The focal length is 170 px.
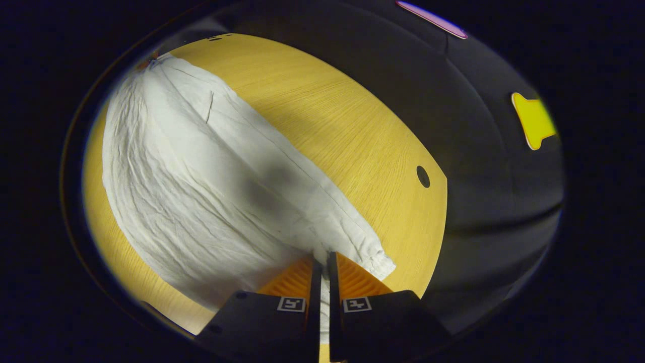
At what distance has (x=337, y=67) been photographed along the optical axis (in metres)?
0.357
